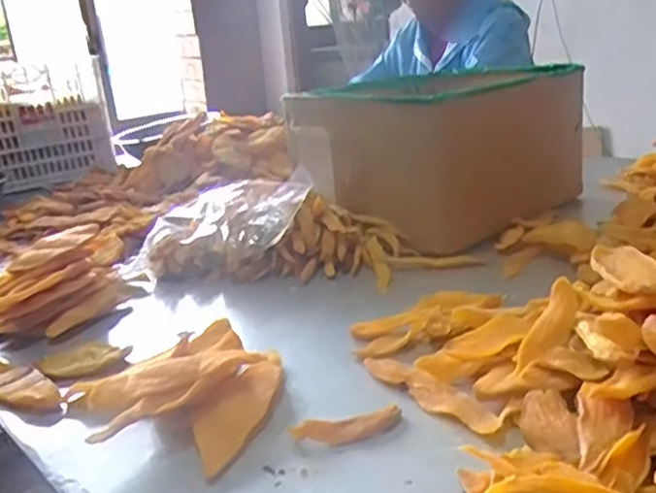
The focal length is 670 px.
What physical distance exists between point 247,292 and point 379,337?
0.865 feet

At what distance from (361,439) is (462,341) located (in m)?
0.159

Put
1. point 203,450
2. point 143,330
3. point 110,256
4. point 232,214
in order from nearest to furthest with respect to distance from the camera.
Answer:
point 203,450 → point 143,330 → point 232,214 → point 110,256

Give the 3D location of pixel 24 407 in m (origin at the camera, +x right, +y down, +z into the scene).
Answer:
(-0.271, 0.144, 0.597)

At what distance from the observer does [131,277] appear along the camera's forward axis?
2.978 ft

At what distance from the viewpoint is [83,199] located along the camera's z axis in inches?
49.47

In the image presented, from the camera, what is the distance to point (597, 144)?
8.831 feet

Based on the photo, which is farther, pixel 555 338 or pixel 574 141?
pixel 574 141

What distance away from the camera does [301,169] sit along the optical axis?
0.982m

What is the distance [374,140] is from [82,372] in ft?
1.636

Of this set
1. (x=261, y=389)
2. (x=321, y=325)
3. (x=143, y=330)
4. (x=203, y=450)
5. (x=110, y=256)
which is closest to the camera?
(x=203, y=450)

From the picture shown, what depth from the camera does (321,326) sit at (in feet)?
2.434

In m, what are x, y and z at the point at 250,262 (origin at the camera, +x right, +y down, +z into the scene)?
(-0.103, 0.021, 0.889)

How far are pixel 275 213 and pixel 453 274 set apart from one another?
0.827 feet

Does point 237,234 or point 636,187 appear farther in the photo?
point 636,187

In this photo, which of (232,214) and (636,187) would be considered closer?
(232,214)

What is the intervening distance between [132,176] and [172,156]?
105mm

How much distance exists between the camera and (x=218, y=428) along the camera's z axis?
20.78 inches

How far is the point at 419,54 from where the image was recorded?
6.126 feet

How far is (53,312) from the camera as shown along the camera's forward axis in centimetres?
77.2

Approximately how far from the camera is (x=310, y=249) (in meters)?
0.897

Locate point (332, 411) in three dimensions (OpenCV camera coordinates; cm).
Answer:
(0.4, 14.2, 57.4)

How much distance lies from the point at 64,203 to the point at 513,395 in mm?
958
